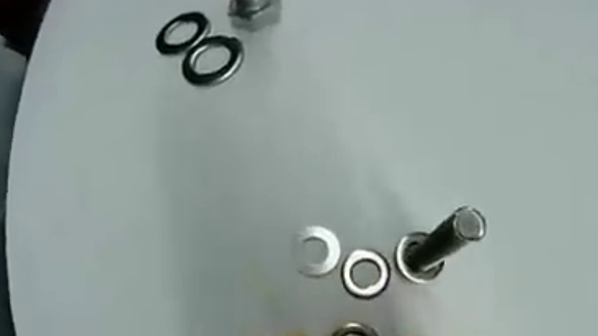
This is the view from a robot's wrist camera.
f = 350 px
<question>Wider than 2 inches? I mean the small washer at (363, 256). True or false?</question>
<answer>false</answer>
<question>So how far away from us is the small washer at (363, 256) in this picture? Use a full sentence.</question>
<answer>The distance between the lens and the small washer at (363, 256) is 14 centimeters.</answer>
